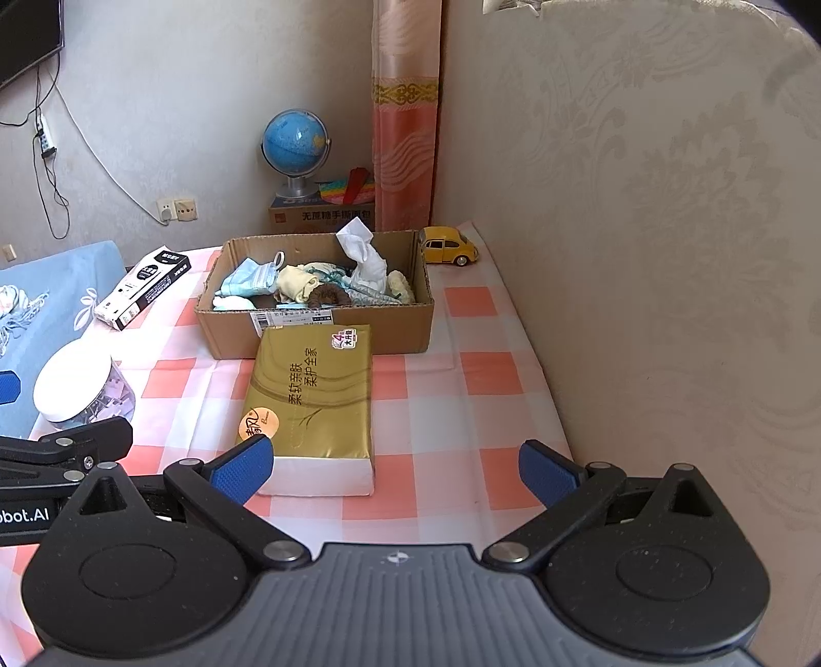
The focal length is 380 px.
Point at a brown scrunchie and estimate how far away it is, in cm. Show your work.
Pixel: (323, 295)
Opposite edges: (309, 296), (346, 293)
Size in pixels = sqrt((346 - 309)^2 + (296 - 293)^2) = 37 px
True size ≈ 3.7 cm
Distance = focal length * true size / size in pixels = 380 * 3.7 / 37 = 38.0 cm
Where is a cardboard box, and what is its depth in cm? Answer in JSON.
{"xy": [312, 214], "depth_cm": 107.2}
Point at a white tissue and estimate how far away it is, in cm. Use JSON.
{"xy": [354, 237], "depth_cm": 39.7}
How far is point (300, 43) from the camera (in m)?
0.869
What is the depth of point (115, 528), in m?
0.049
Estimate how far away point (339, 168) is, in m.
1.203
